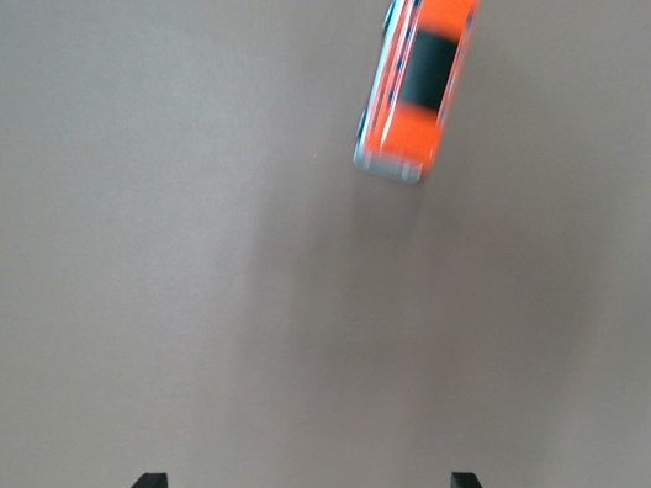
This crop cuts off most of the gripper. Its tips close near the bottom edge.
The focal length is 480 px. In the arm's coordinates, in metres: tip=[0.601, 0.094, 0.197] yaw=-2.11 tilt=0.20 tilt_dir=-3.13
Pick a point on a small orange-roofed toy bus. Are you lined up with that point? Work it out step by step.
Small orange-roofed toy bus: at (425, 31)
Where the gripper would land: (297, 315)
Error right in the picture ≈ 0.065 m
Error up in the picture ≈ 0.167 m
Picture right, in the arm's axes = (cos(yaw), sin(yaw)) = (cos(-2.11), sin(-2.11)) = (-0.513, -0.858)
Picture up, in the arm's axes = (-sin(yaw), cos(yaw)) = (0.858, -0.513)
Move = error right × picture right + error up × picture up = 0.065 × (-0.513, -0.858) + 0.167 × (0.858, -0.513) = (0.110, -0.141) m
Target = tip + move = (0.601, 0.094) + (0.110, -0.141) = (0.711, -0.047) m
Distance to move = √(0.110² + (-0.141)²) = 0.179 m
Lined up (within 0.02 m)? 0.179 ≥ 0.02, so no
